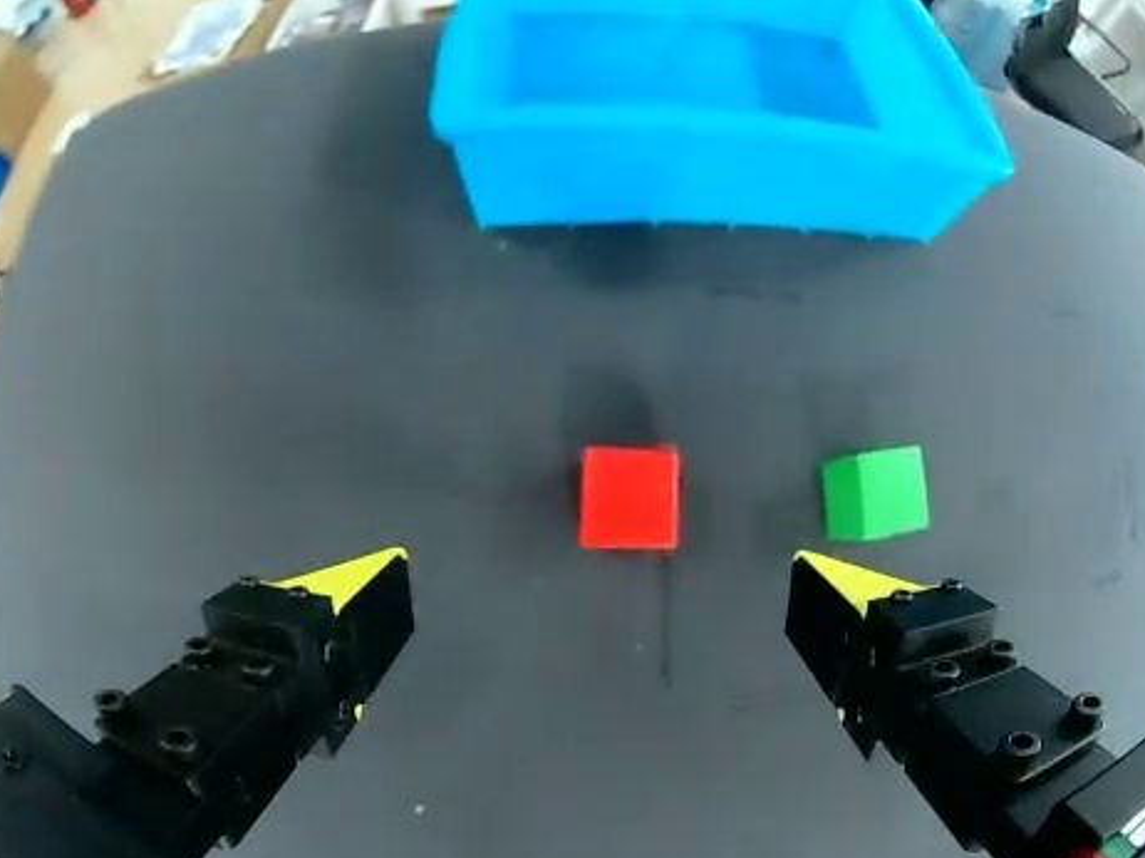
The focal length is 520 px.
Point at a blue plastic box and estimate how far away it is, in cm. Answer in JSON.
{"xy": [702, 169], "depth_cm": 17.8}
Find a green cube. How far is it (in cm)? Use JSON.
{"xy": [873, 494], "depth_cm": 15.9}
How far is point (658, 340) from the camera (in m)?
0.202
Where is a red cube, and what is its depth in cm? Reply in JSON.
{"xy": [628, 494], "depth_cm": 15.7}
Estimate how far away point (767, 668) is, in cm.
16.6
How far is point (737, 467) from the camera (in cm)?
18.9
